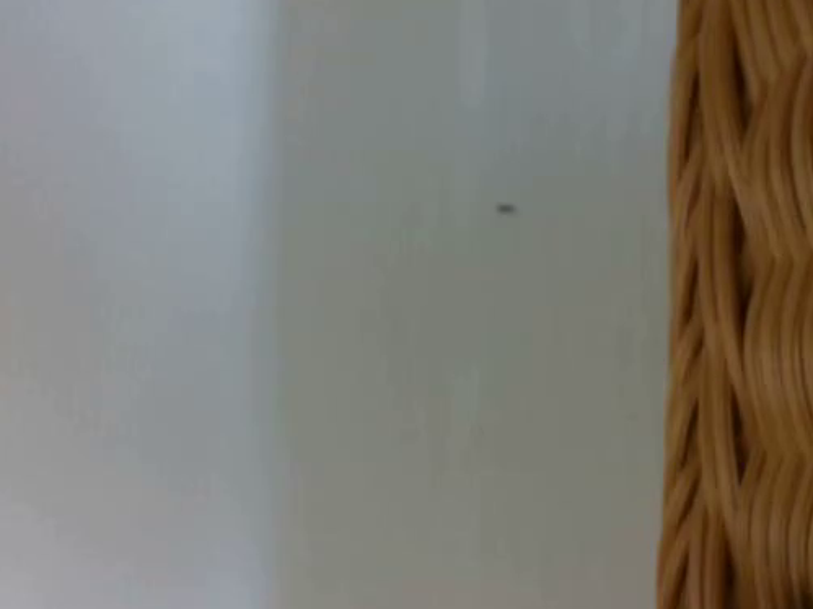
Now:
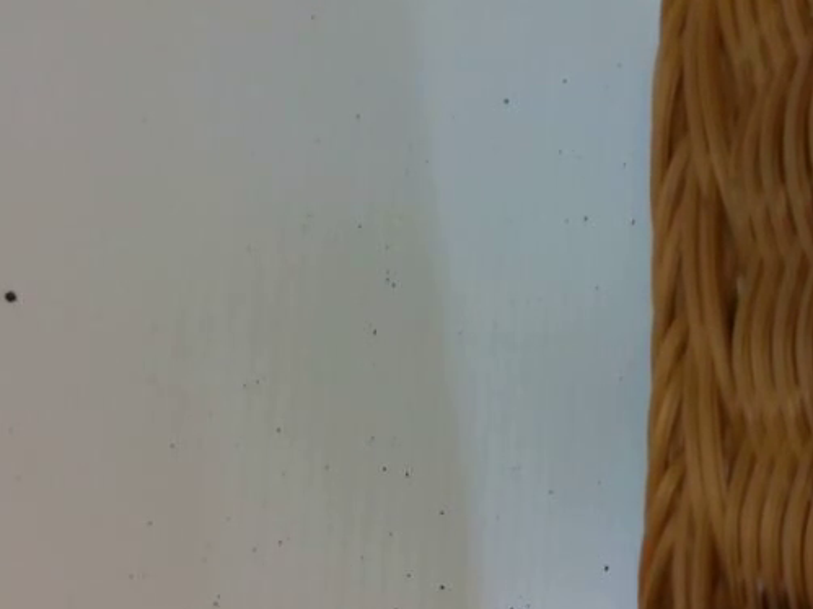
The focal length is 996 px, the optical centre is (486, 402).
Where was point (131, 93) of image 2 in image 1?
out of view
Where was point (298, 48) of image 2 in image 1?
out of view
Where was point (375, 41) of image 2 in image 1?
out of view
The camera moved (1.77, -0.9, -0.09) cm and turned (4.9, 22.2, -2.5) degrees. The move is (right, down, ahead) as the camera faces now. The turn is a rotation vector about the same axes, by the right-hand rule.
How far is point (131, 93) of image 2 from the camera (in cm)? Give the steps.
In image 1: out of view, so can't triangulate
Depth by eye ≈ 24.4 cm
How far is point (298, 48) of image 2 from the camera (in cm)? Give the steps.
In image 1: out of view, so can't triangulate
Depth by eye ≈ 26.3 cm
